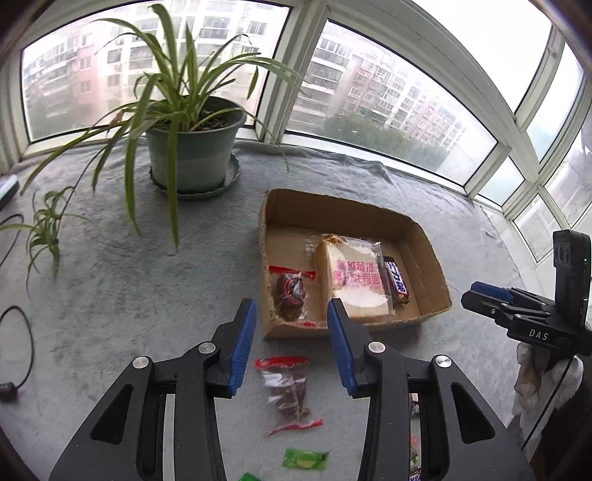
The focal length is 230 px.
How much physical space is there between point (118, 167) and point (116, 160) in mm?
25

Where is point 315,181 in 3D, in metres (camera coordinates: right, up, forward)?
(0.047, 0.124, 0.427)

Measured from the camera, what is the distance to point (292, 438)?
16.6 centimetres

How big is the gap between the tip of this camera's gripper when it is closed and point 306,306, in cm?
12.4

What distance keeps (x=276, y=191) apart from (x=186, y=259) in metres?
0.139

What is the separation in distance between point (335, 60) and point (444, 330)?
55.7 cm

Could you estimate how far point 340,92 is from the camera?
418 millimetres

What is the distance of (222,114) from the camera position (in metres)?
0.283

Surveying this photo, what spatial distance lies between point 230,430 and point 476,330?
467 mm

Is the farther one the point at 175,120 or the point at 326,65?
the point at 326,65

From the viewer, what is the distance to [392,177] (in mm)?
565

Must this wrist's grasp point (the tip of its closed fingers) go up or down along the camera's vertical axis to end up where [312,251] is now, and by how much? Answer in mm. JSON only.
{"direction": "up", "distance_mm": 27}

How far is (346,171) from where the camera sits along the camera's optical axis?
1.617 feet

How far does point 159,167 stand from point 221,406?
11.62 inches

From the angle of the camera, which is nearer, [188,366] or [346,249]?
[188,366]

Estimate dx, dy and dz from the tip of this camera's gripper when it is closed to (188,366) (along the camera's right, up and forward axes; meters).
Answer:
(-0.035, -0.007, -0.066)

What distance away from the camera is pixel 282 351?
0.223 meters

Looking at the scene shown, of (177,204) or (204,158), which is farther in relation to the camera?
(177,204)

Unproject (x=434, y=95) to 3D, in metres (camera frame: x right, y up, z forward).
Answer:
(0.389, 0.410, 0.427)

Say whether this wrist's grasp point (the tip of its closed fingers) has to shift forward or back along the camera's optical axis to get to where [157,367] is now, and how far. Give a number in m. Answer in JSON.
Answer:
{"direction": "back", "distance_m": 0.066}

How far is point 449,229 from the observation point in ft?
1.676

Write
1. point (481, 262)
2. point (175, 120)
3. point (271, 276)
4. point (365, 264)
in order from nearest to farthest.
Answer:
point (175, 120) → point (271, 276) → point (365, 264) → point (481, 262)

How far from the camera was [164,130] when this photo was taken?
8.60 inches

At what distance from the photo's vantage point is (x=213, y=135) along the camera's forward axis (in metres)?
0.232

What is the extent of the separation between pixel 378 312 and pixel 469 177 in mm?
914

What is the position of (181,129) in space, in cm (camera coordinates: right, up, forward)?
(-14.2, 15.0, 24.0)

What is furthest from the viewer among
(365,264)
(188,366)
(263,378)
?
(365,264)
